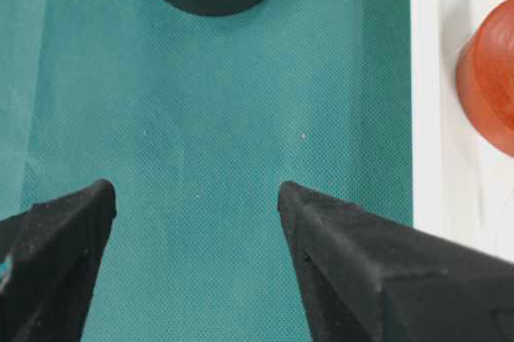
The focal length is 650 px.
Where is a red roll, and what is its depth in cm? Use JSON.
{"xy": [502, 75], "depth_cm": 26.9}
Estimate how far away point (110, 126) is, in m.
0.284
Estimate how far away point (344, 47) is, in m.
0.296
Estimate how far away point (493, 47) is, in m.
0.273
